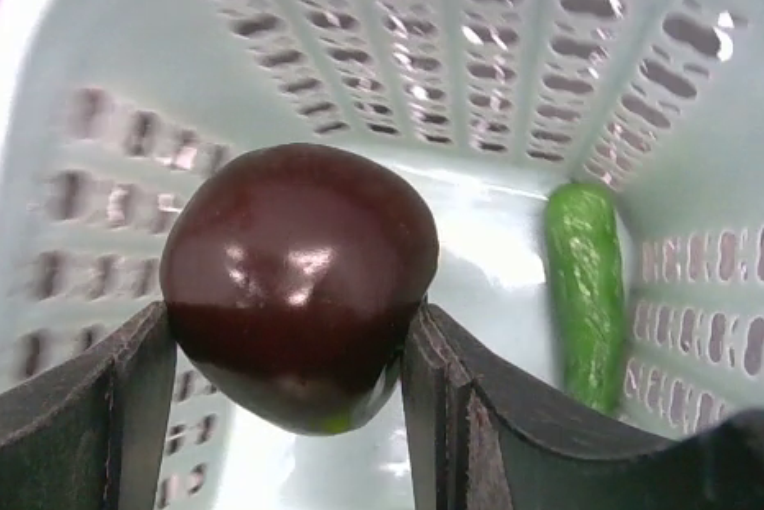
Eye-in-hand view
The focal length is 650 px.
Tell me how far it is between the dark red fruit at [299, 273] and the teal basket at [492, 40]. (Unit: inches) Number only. 3.4
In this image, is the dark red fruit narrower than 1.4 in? No.
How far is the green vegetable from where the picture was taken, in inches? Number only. 9.5
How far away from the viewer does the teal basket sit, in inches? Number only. 6.6
